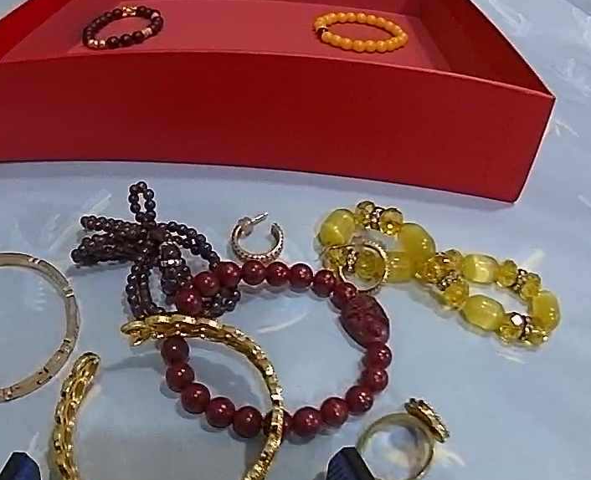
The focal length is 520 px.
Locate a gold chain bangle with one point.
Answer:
(63, 438)

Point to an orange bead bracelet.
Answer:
(362, 28)

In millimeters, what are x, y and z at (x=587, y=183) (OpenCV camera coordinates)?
(147, -34, 230)

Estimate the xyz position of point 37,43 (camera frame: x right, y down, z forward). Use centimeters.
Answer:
(-13.4, -11.5, 24.8)

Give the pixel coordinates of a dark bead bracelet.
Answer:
[123,25]

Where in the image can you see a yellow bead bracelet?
(473, 279)

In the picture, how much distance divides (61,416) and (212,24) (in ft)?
0.927

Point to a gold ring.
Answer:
(425,416)

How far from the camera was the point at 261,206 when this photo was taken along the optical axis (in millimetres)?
186

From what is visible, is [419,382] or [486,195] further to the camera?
[486,195]

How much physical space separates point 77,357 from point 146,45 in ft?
0.738

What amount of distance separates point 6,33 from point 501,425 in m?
0.265

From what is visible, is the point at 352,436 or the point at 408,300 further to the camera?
the point at 408,300

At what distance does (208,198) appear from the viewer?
0.187 metres

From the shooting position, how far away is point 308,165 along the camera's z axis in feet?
0.649

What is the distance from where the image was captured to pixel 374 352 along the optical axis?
5.57 inches

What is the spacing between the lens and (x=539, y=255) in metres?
0.184

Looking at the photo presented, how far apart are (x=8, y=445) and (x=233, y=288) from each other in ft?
0.266

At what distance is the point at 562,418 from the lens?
136mm

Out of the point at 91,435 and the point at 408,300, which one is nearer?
the point at 91,435

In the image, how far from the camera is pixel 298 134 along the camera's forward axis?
0.188 metres

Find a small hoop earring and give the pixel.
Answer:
(257, 242)

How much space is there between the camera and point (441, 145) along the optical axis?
0.611ft
